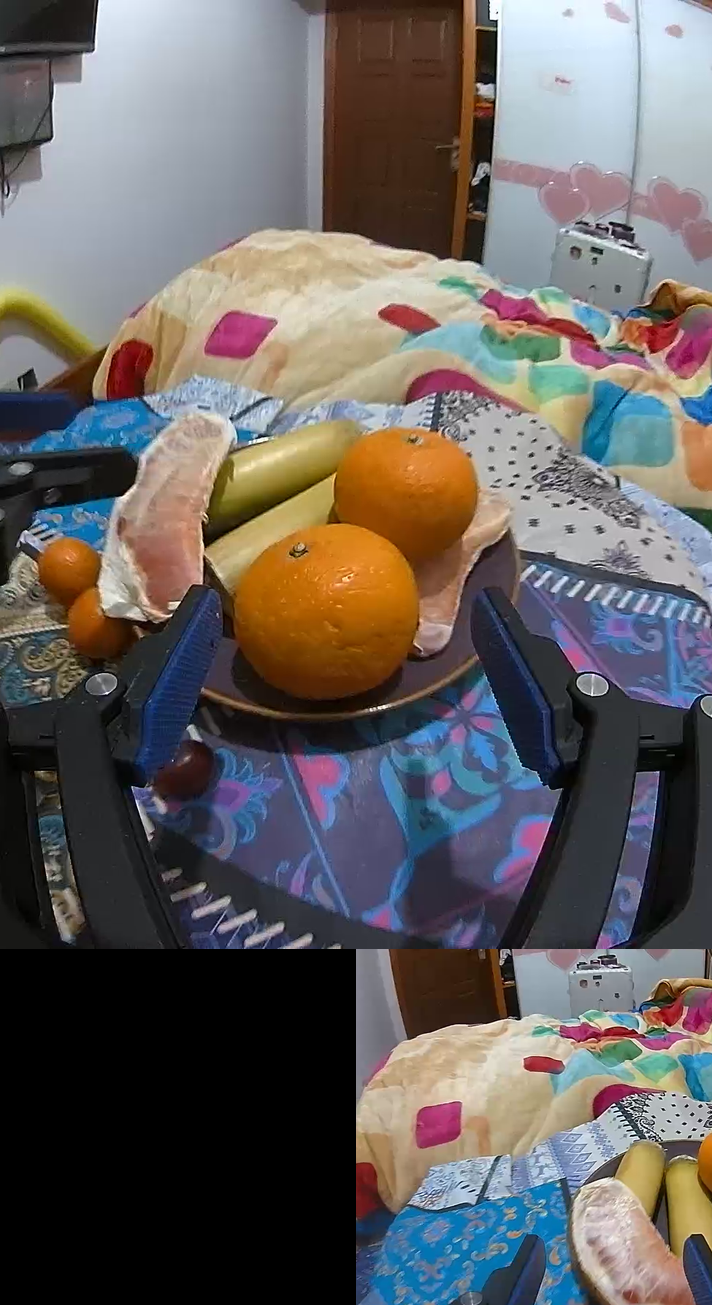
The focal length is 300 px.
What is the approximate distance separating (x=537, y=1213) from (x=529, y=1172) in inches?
6.22

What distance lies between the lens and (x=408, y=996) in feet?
7.42

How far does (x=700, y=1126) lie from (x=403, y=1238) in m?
0.38

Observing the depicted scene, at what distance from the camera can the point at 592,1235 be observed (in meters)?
0.16

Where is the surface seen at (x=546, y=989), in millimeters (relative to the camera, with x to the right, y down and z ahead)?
(37, -895, 1827)

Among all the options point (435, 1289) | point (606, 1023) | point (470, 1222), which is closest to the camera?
point (435, 1289)

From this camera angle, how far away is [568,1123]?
42.9cm

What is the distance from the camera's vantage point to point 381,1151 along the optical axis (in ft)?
1.73

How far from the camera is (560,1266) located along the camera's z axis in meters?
0.20

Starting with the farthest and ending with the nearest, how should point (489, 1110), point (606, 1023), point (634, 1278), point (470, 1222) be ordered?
point (606, 1023), point (489, 1110), point (470, 1222), point (634, 1278)

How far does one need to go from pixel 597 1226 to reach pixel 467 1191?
23.7 cm

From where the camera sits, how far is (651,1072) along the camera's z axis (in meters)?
0.52

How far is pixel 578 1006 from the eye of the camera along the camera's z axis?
157.3cm

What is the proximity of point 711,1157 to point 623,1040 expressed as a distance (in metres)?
0.56

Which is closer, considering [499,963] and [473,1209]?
[473,1209]

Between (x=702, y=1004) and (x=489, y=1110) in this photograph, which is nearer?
(x=489, y=1110)

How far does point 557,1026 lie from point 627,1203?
78.9 cm

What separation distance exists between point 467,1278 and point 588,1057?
0.44 meters

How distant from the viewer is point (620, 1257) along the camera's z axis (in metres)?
0.15

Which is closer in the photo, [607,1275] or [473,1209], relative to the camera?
[607,1275]

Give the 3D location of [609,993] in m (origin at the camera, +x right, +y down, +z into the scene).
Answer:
(0.368, -0.747, 1.513)

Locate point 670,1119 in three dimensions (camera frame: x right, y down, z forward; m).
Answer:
(0.184, -0.014, 0.380)

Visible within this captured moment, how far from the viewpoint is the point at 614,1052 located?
0.63 m
